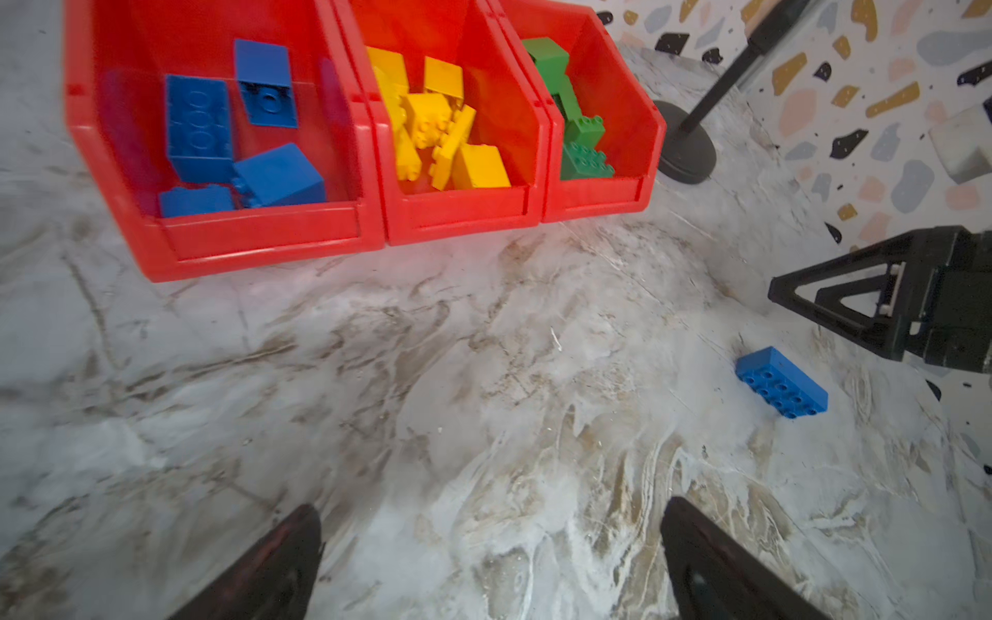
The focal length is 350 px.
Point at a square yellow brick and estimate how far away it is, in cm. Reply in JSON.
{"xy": [442, 74], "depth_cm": 29.3}
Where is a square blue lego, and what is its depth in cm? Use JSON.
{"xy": [766, 369], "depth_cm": 29.6}
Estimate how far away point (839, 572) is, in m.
0.274
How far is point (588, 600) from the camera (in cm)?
20.8
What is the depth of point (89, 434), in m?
0.166
